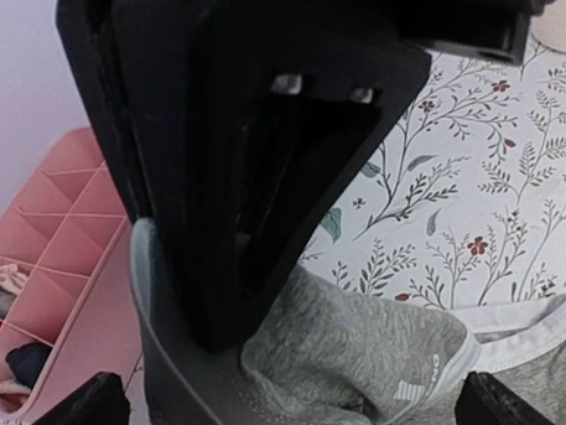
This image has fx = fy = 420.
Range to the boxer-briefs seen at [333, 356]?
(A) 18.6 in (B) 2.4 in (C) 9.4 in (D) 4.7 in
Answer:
(D)
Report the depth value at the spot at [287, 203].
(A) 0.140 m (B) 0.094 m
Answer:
(B)
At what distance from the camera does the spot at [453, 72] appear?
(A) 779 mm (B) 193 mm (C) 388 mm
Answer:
(C)
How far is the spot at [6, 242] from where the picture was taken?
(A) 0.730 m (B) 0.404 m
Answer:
(B)
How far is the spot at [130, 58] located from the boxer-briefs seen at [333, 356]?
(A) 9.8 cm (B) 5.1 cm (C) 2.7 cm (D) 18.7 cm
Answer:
(A)
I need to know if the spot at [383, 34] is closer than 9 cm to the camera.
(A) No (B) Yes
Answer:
(B)
